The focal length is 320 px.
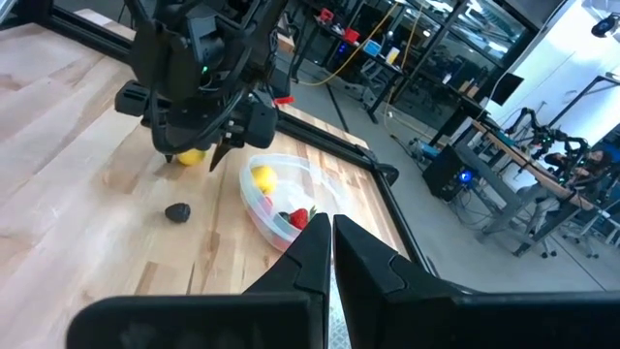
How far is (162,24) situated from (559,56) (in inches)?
221.89

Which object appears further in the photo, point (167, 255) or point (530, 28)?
point (530, 28)

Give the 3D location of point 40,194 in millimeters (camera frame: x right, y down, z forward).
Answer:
(-261, 20, 304)

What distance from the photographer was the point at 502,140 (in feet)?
11.020

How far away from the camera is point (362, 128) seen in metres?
4.091

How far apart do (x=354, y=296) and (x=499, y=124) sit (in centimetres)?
445.3

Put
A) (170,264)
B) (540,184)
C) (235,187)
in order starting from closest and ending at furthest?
(170,264), (235,187), (540,184)

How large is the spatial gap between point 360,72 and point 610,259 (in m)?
4.505

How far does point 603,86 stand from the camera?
4023mm

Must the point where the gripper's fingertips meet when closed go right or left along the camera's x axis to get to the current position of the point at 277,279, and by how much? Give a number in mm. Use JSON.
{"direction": "left", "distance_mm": 17}

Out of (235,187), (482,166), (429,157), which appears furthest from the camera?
(429,157)

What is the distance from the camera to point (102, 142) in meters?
0.400

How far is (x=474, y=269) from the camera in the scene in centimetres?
266.7

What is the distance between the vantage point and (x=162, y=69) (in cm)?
27.9

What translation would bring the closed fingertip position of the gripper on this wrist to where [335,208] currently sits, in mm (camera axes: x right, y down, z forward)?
(37, 42, 432)

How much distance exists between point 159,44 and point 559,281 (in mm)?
4481

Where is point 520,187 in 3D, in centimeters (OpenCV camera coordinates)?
(223.3, 14.9, 328.5)

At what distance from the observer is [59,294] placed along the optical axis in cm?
24.9

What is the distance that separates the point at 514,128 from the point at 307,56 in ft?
9.264

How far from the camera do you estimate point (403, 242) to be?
58.5 cm

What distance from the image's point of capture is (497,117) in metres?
3.898

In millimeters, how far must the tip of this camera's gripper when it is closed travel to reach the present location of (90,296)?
256

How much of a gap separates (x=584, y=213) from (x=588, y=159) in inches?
23.03

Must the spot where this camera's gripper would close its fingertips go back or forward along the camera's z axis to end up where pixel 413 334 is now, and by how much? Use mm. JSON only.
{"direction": "back", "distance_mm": 61}

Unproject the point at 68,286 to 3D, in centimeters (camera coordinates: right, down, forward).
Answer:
(-19.7, 9.3, 25.6)

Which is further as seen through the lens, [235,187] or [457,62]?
[457,62]

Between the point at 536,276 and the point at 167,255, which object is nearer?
the point at 167,255
